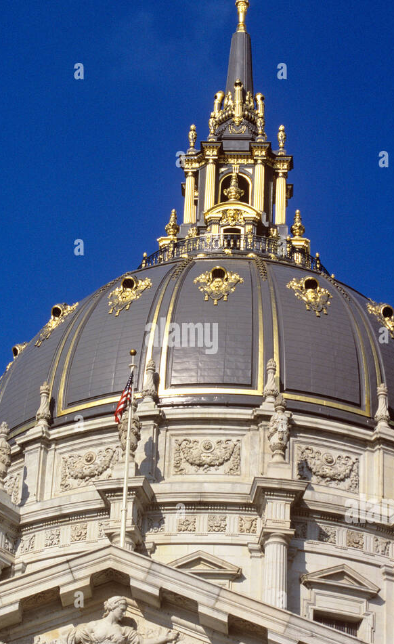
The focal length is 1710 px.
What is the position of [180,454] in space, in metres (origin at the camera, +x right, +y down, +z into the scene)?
(-0.60, 4.82, 61.92)

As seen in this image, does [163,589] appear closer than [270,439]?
Yes

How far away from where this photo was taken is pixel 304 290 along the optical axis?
68.7m

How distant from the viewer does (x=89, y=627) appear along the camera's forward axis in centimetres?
3127

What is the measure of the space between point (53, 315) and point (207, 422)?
42.1 feet

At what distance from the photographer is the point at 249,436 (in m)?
62.1

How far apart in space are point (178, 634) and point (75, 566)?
226 cm

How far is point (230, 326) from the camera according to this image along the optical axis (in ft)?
215

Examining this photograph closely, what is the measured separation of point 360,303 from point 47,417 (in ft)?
46.5

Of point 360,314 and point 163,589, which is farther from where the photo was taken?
point 360,314

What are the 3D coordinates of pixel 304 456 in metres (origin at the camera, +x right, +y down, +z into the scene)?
(3.93, 4.90, 61.99)

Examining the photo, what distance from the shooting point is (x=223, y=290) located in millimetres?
67632

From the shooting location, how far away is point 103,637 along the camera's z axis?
30921mm

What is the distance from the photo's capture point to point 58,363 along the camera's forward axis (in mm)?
67807

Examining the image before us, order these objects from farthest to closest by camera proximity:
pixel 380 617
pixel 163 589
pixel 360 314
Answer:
pixel 360 314 → pixel 380 617 → pixel 163 589

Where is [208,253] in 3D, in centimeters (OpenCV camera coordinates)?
(51, -295, 7380)

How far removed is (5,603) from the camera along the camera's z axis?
102 feet

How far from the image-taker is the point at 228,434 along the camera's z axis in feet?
204

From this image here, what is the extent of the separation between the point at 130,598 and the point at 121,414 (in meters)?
25.9

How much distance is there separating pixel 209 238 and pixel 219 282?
890cm

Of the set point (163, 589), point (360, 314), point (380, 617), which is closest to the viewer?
point (163, 589)

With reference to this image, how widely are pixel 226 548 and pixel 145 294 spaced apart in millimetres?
13680
